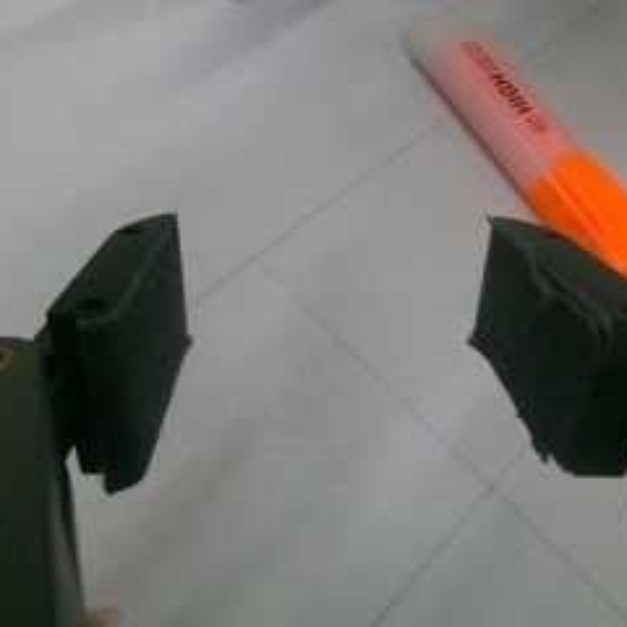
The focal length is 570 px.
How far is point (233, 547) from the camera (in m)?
0.135
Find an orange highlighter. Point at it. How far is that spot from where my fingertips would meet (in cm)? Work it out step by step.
Where the fingertips would meet: at (320, 289), depth: about 10.8 cm
Orange highlighter: at (581, 202), depth: about 17.4 cm
Ahead = object depth - fingertip depth = 17.4 - 10.8 = 6.6 cm
Right of the fingertips: about 8.3 cm
Down from the fingertips: about -3.0 cm
Distance = sqrt(ahead^2 + right^2 + down^2) = sqrt(6.6^2 + 8.3^2 + (-3.0)^2) = 11.0 cm
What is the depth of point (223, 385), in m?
0.154
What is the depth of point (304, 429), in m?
0.149
